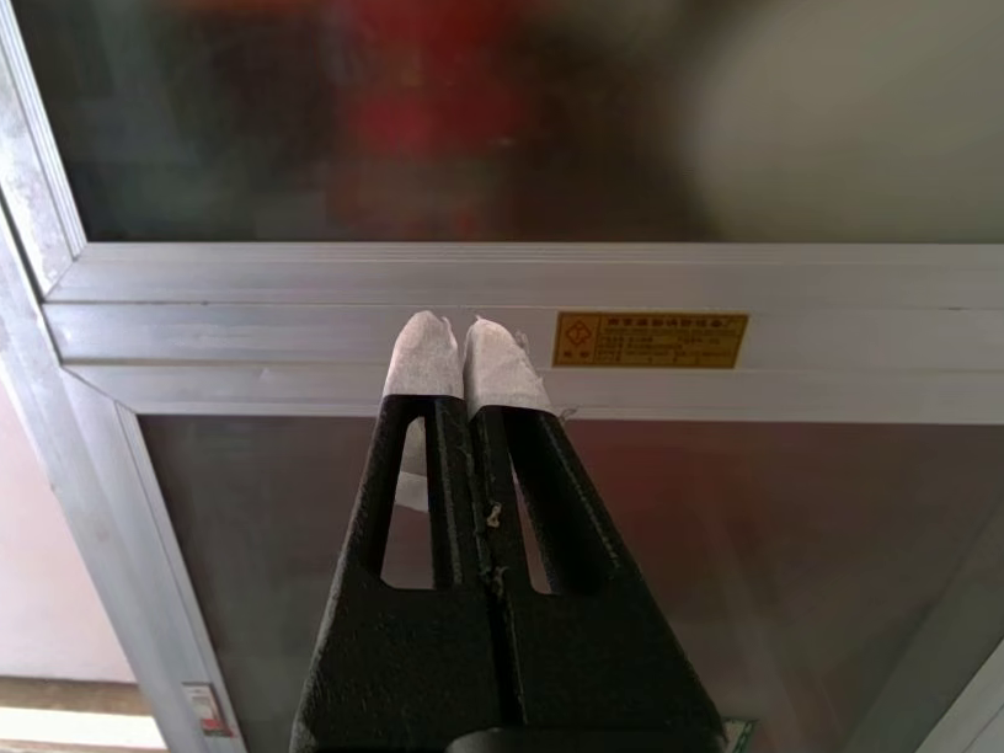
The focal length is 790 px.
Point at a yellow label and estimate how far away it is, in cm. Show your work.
Position in the image: (650, 341)
Edges: (555, 340), (742, 340)
Apparent span = 742 - 555 = 187 px
Physical span ≈ 9.0 cm
Distance from the camera = focal length * physical span / apparent span = 790 * 9.0 / 187 = 38.0 cm
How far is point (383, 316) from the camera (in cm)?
39.4
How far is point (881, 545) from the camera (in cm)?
46.1
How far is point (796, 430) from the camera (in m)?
0.412
